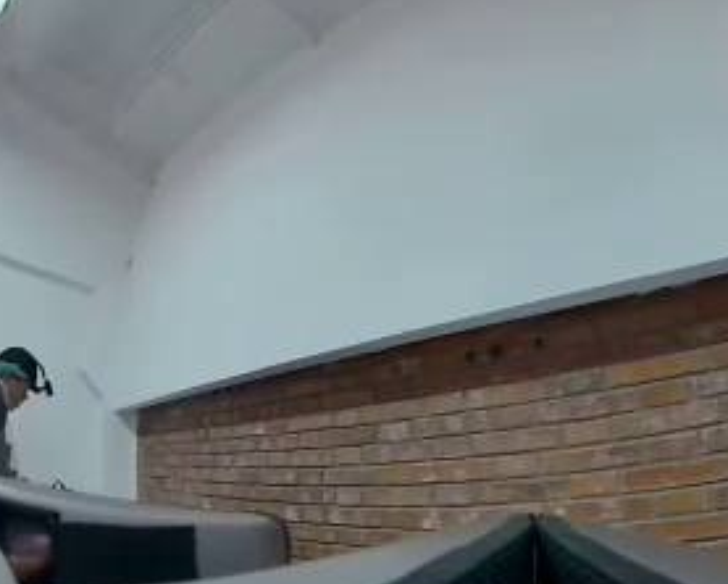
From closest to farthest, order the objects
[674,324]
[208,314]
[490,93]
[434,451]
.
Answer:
[674,324], [434,451], [490,93], [208,314]

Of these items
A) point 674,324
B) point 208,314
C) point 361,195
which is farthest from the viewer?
point 208,314

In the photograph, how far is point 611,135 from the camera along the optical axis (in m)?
0.779

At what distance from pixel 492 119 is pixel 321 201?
2.156ft

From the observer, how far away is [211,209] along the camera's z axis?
7.058 feet

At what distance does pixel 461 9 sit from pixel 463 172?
84.6 centimetres

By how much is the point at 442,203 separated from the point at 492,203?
0.154 m

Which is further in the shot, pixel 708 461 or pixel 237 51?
pixel 237 51

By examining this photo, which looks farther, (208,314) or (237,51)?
(237,51)

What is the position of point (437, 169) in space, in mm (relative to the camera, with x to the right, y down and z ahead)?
(194, -351, 1118)

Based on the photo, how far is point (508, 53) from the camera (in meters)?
1.108

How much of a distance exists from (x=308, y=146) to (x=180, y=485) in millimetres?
1680

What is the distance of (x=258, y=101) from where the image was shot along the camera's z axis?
90.20 inches

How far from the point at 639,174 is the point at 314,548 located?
1432mm

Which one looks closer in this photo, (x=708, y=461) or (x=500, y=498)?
(x=708, y=461)

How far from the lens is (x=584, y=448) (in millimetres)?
735

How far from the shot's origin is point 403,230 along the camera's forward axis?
3.692ft

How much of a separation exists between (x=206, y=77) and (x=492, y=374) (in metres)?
2.561

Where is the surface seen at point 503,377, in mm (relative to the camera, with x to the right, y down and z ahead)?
(334, 214, 930)

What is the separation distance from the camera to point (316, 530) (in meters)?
1.223

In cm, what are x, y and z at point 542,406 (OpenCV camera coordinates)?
(40.1, 27.0, 83.5)

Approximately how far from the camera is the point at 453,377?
1032mm

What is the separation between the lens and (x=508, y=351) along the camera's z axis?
3.092 ft
